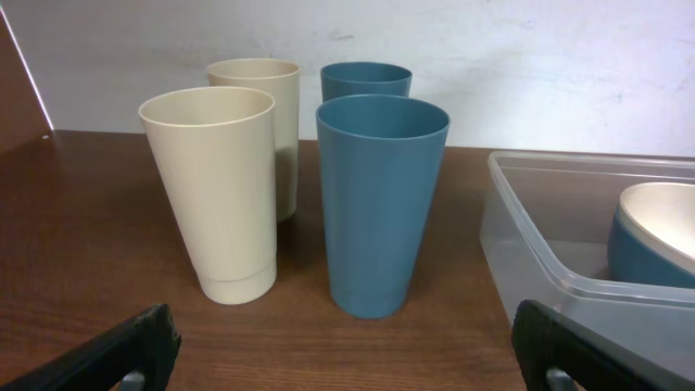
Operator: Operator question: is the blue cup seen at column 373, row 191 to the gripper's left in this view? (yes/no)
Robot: No
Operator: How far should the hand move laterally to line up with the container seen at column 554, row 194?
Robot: 21.5 cm to the right or so.
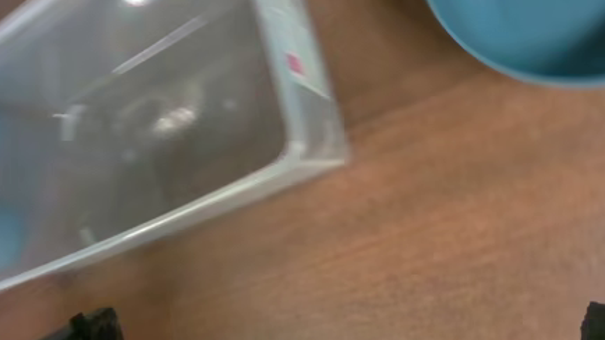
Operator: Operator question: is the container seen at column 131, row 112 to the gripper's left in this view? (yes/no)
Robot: Yes
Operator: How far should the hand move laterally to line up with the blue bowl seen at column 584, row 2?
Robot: 14.2 cm to the right or so.
